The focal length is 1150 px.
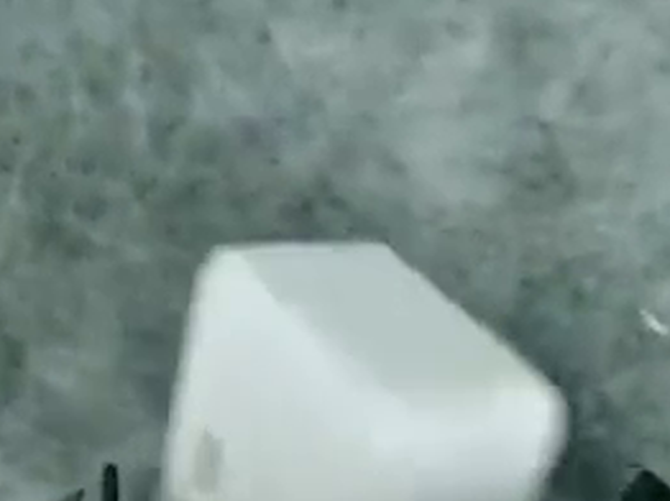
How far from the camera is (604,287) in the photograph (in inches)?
4.68

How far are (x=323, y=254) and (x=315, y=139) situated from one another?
0.040ft

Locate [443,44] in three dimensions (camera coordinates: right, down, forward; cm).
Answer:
(1.0, -2.0, 11.3)

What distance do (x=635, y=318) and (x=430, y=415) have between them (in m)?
0.034

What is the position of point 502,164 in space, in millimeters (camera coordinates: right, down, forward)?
(16, -8, 116)

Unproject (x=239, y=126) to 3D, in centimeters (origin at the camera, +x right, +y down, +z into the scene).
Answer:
(-1.0, -1.2, 11.5)

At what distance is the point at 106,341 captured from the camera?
0.122 meters

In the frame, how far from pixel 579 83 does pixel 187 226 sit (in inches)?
1.61

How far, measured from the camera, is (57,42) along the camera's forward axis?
0.373 ft

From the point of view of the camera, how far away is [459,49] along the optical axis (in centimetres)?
11.3

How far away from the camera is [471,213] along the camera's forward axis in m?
0.117

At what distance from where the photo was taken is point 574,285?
0.119 metres

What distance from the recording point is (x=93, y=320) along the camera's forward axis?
121 mm

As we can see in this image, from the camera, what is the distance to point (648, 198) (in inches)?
4.58

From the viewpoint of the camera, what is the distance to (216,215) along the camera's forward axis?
0.387ft
